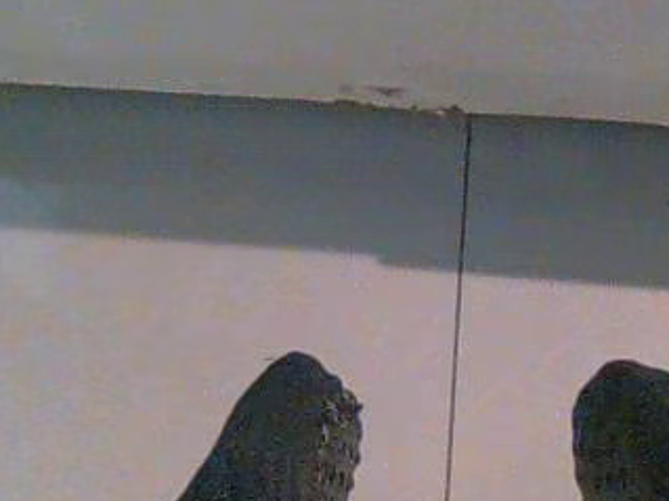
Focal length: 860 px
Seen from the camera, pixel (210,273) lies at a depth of 705 mm.
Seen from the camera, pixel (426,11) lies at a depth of 552 mm.
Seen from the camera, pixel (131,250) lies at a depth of 714 mm.
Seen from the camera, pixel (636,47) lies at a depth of 565 mm.
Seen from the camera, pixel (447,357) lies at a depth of 671 mm.
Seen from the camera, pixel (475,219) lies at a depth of 707 mm.
